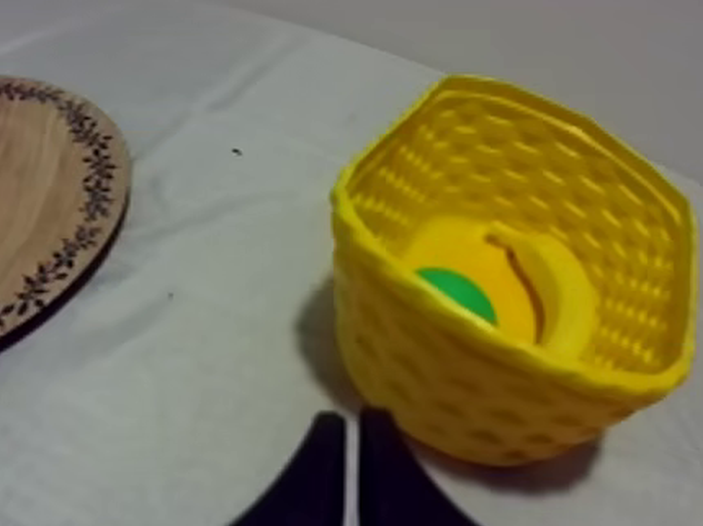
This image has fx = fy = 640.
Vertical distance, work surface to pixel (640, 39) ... 4.3 inches
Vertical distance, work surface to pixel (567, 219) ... 1.4 inches
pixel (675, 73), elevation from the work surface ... 3.6 inches
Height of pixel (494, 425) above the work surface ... 1.8 inches
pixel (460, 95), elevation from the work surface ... 3.8 inches
